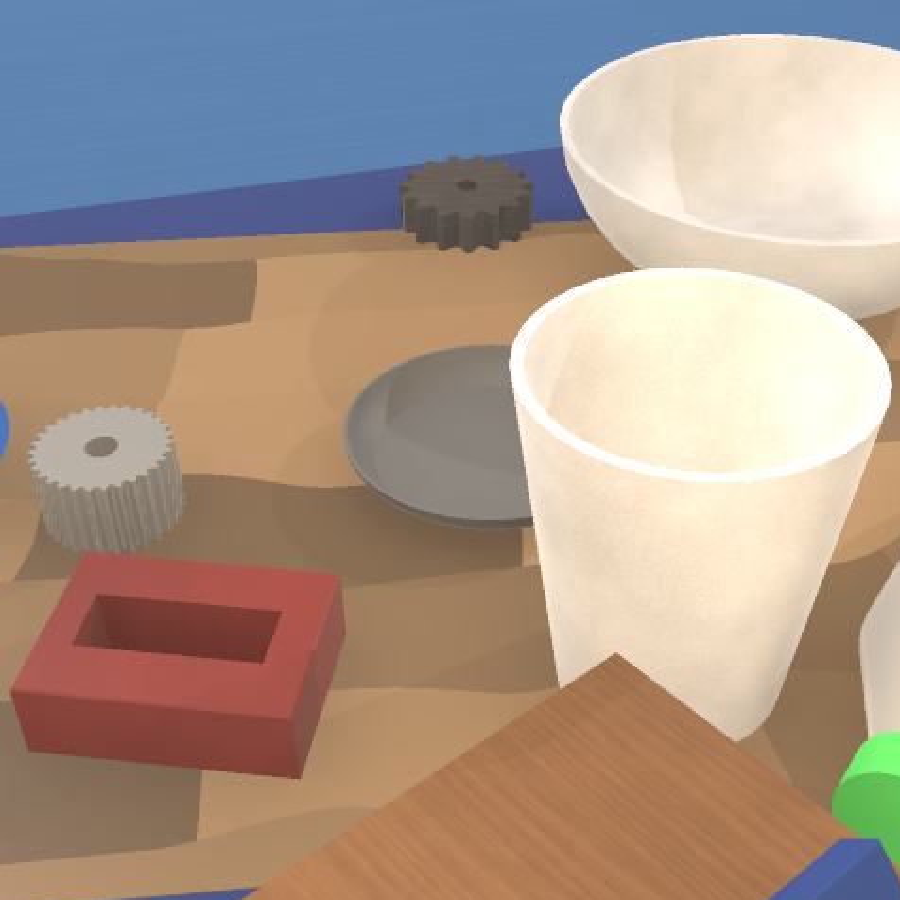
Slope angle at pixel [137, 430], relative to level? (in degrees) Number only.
0
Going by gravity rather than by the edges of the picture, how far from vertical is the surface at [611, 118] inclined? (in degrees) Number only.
23
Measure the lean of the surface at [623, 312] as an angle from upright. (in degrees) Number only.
8
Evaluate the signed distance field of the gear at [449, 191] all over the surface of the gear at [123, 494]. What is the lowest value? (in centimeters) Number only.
15.4
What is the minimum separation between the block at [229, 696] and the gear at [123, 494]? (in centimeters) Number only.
2.2
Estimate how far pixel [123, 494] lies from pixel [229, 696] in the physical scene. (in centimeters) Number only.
8.6
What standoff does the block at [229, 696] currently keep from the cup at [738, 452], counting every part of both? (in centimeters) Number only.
5.3
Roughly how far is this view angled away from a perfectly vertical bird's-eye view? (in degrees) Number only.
53
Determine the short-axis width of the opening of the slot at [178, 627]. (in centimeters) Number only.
1.8
